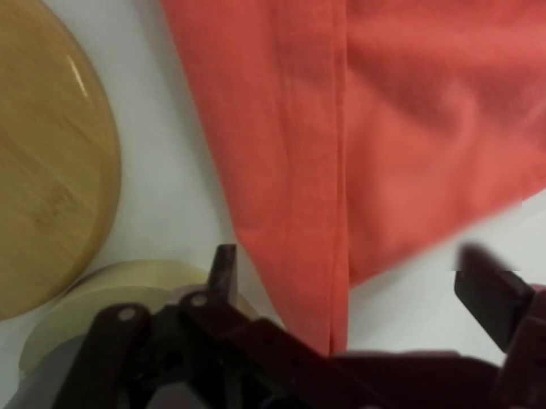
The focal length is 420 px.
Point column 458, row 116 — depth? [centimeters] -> 16.4 cm.
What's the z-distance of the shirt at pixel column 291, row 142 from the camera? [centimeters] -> 16.5 cm.
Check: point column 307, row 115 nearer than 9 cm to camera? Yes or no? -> No.
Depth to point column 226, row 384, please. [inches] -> 3.9 in.
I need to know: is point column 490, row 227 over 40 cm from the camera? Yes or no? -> No.
